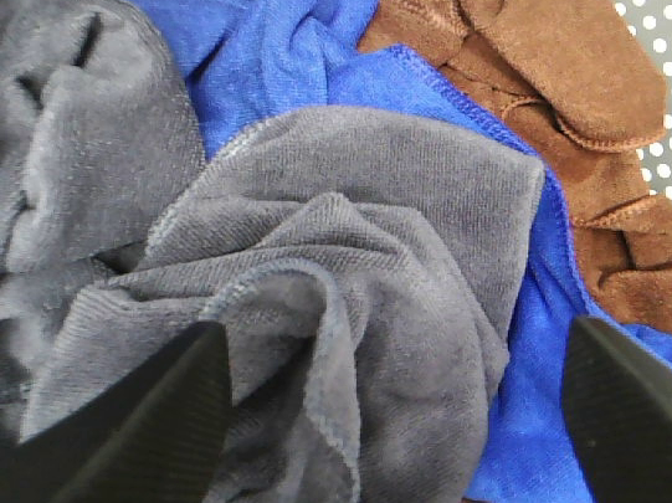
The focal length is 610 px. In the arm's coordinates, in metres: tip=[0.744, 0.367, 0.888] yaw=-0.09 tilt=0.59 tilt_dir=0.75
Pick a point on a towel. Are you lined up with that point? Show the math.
Towel: pixel (360, 286)
Going straight down, the gripper lands at: (358, 347)
Error right in the picture ≈ 0.015 m
Error up in the picture ≈ 0.011 m
Picture right, in the arm's axes = (cos(yaw), sin(yaw)) = (cos(-0.09), sin(-0.09)) = (0.996, -0.090)
Picture up, in the arm's axes = (-sin(yaw), cos(yaw)) = (0.090, 0.996)
Move = error right × picture right + error up × picture up = 0.015 × (0.996, -0.090) + 0.011 × (0.090, 0.996) = (0.016, 0.010) m
New position = tip + move = (0.744, 0.367) + (0.016, 0.010) = (0.760, 0.377) m
Length of the move = √(0.016² + 0.010²) = 0.019 m
Lined up (within 0.02 m)? 0.019 < 0.02, so yes
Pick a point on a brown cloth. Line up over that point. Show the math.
Brown cloth: pixel (528, 36)
Going straight down, the gripper lands at: (358, 347)
Error right in the picture ≈ 0.098 m
Error up in the picture ≈ 0.107 m
Picture right, in the arm's axes = (cos(yaw), sin(yaw)) = (cos(-0.09), sin(-0.09)) = (0.996, -0.090)
Picture up, in the arm's axes = (-sin(yaw), cos(yaw)) = (0.090, 0.996)
Move = error right × picture right + error up × picture up = 0.098 × (0.996, -0.090) + 0.107 × (0.090, 0.996) = (0.107, 0.098) m
New position = tip + move = (0.744, 0.367) + (0.107, 0.098) = (0.851, 0.465) m
Length of the move = √(0.107² + 0.098²) = 0.145 m
Lined up already (within 0.02 m)? 0.145 ≥ 0.02, so no
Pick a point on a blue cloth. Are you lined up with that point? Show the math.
Blue cloth: pixel (261, 31)
Going straight down, the gripper lands at: (358, 347)
Error right in the picture ≈ -0.006 m
Error up in the picture ≈ 0.097 m
Picture right, in the arm's axes = (cos(yaw), sin(yaw)) = (cos(-0.09), sin(-0.09)) = (0.996, -0.090)
Picture up, in the arm's axes = (-sin(yaw), cos(yaw)) = (0.090, 0.996)
Move = error right × picture right + error up × picture up = -0.006 × (0.996, -0.090) + 0.097 × (0.090, 0.996) = (0.003, 0.097) m
New position = tip + move = (0.744, 0.367) + (0.003, 0.097) = (0.747, 0.464) m
Length of the move = √(0.003² + 0.097²) = 0.097 m
Lined up (within 0.02 m)? 0.097 ≥ 0.02, so no
